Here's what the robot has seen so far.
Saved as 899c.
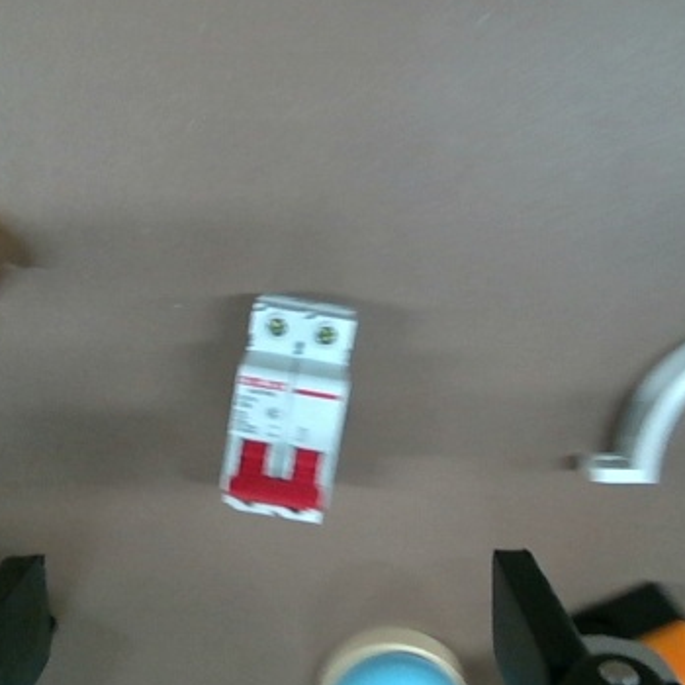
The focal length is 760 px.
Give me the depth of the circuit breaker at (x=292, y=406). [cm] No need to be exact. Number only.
25

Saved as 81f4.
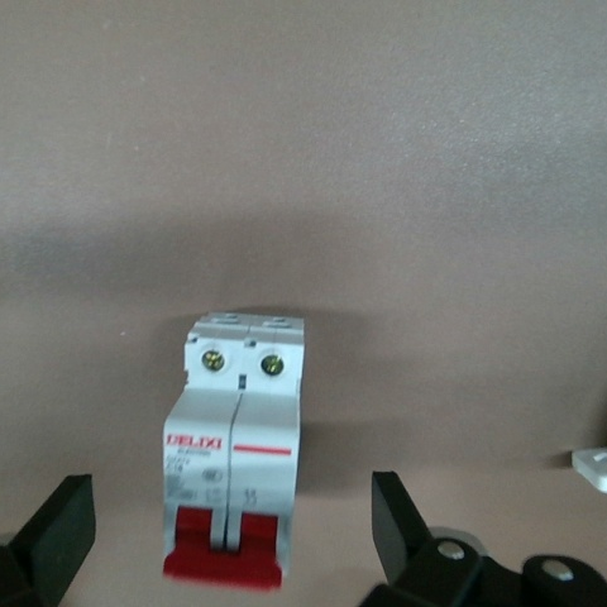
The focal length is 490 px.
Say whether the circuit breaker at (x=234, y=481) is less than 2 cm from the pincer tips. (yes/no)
No.

